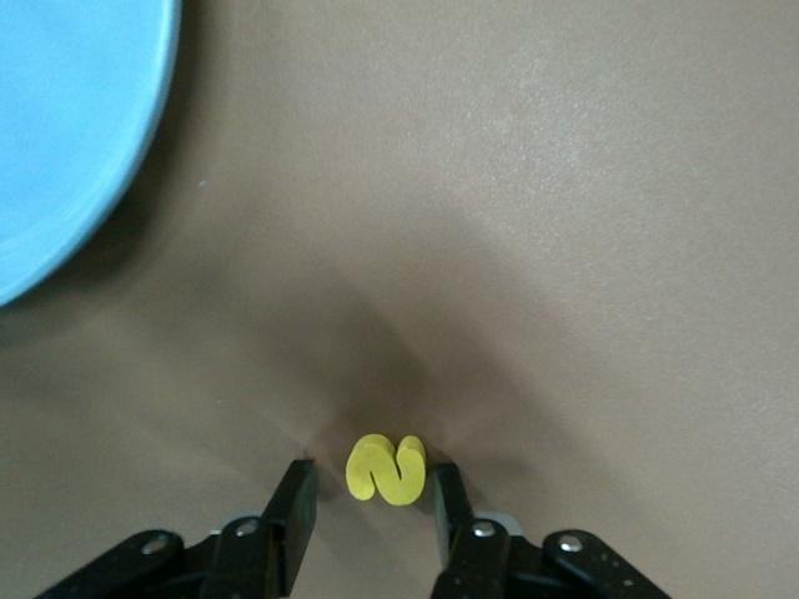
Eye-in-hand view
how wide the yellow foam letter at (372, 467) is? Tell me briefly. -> About 2.4 centimetres across.
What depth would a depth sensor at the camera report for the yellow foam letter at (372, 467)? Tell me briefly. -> Somewhere near 14.7 centimetres.
